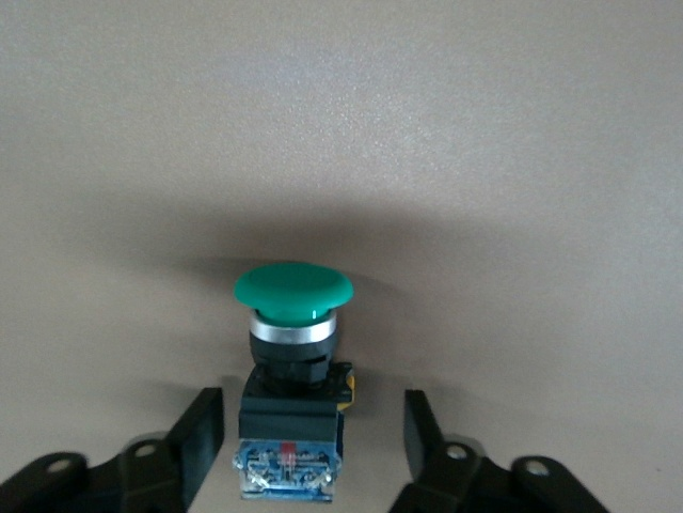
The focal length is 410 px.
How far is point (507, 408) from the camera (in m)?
0.165
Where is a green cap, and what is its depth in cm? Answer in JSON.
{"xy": [292, 294], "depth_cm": 12.8}
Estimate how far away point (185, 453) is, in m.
0.118
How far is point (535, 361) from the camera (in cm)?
16.1
